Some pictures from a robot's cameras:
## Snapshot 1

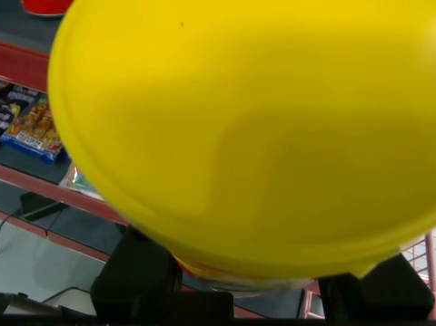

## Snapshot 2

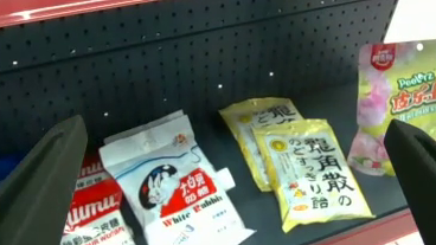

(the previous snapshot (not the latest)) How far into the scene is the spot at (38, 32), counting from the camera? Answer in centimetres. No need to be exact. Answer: 30 cm
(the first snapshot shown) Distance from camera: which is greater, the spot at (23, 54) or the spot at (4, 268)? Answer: The spot at (4, 268)
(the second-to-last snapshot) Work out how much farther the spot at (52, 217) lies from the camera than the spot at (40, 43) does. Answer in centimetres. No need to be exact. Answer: 76 cm
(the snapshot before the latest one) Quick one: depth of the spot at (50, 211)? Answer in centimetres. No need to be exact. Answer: 105 cm
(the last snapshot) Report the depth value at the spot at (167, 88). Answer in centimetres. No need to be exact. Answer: 63 cm
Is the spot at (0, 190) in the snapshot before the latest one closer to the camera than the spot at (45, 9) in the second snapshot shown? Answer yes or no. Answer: No
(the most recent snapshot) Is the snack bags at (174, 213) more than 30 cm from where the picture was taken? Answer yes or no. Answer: Yes
